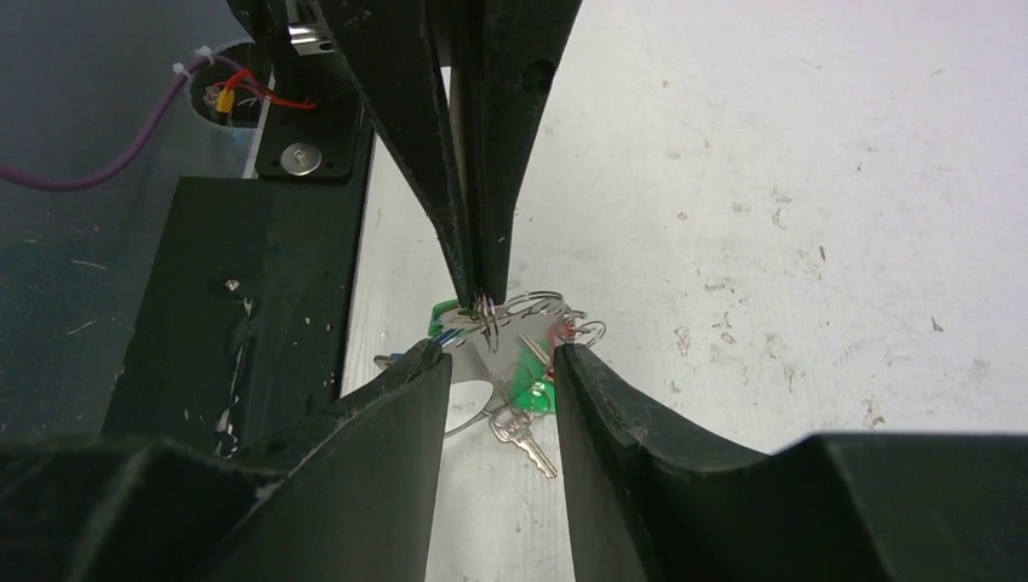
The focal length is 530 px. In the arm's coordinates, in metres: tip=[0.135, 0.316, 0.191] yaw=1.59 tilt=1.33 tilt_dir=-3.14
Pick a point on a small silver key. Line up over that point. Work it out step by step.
Small silver key: at (527, 443)
Going straight down, the gripper lands at: (485, 457)
Error right in the image: about 0.026 m
Error up in the image: about 0.008 m
Image right, in the arm's axes = (cos(yaw), sin(yaw)) = (cos(1.59), sin(1.59)) = (-0.019, 1.000)
Image up, in the arm's axes = (-sin(yaw), cos(yaw)) = (-1.000, -0.019)
Move = error right * image right + error up * image up = 0.026 * (-0.019, 1.000) + 0.008 * (-1.000, -0.019) = (-0.008, 0.026) m
Goal = tip + move = (0.135, 0.316) + (-0.008, 0.026) = (0.127, 0.342) m
Distance to move = sqrt((-0.008)^2 + 0.026^2) = 0.027 m
Lined up before the move (within 0.02 m)? 0.027 >= 0.02, so no
